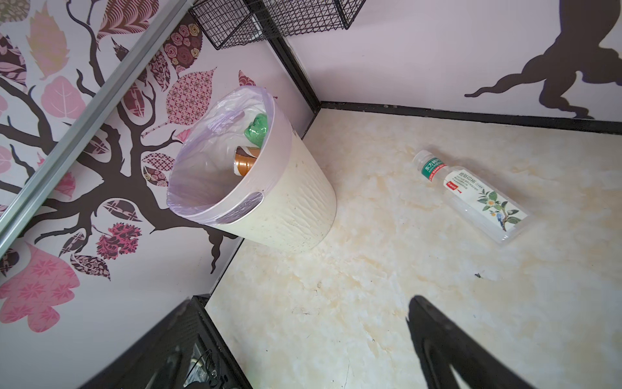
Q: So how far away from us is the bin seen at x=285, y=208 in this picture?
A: About 39 centimetres
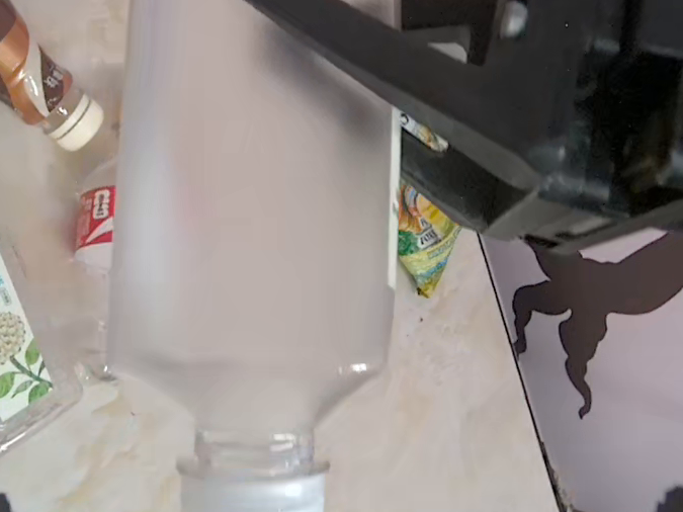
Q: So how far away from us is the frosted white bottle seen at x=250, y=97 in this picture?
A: About 14 centimetres
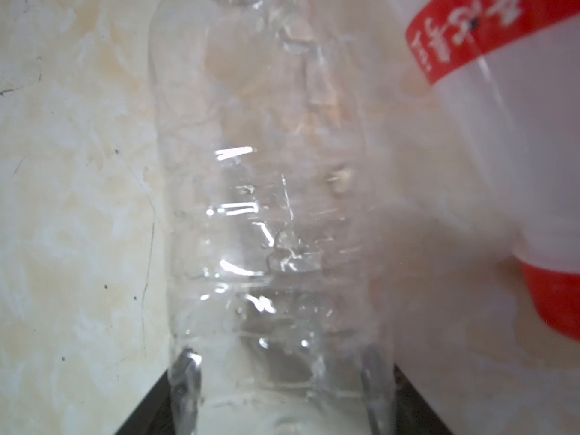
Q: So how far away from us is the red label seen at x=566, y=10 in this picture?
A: About 5 centimetres
